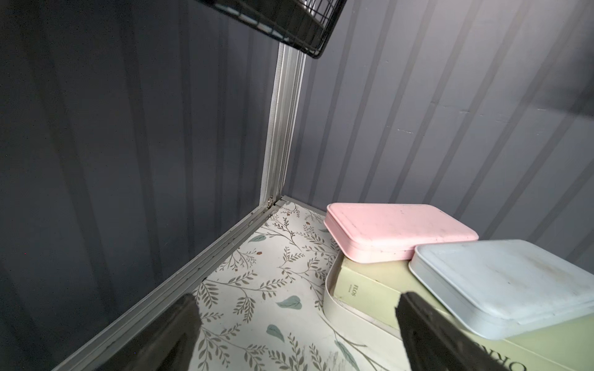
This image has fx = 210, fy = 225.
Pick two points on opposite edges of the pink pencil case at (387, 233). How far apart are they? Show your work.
True size ~ 19.7 cm
Edges: (330, 232), (477, 235)
Size in the image = sqrt((477 - 330)**2 + (235 - 232)**2) = 147 px
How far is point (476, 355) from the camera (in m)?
0.061
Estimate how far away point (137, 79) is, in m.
0.201
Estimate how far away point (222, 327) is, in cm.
22.5
